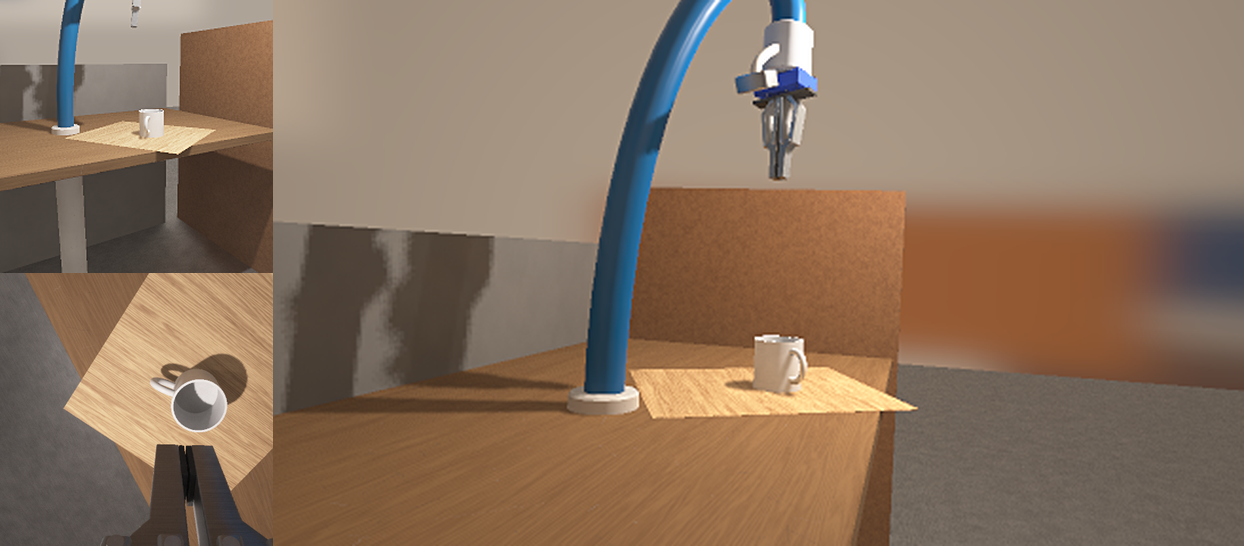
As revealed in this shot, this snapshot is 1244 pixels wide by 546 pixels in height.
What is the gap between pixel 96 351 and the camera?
1.424 ft

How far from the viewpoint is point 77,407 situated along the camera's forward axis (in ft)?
1.541

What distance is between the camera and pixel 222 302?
15.05 inches

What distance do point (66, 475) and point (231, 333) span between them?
1096 millimetres

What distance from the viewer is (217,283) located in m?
0.376

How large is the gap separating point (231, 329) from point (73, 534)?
4.390ft

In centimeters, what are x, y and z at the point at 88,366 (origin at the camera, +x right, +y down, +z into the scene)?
(-7.6, -6.8, 44.4)

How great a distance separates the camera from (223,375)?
16.35 inches

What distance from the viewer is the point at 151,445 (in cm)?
47.3

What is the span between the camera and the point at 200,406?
1.420 ft

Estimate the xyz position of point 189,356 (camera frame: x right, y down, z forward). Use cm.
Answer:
(8.2, -8.2, 41.4)

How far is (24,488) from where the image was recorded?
135.6 cm

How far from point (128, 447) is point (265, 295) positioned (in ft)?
1.056

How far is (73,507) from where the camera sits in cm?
135.2

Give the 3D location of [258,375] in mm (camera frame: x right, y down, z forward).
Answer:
(190, -54, 407)
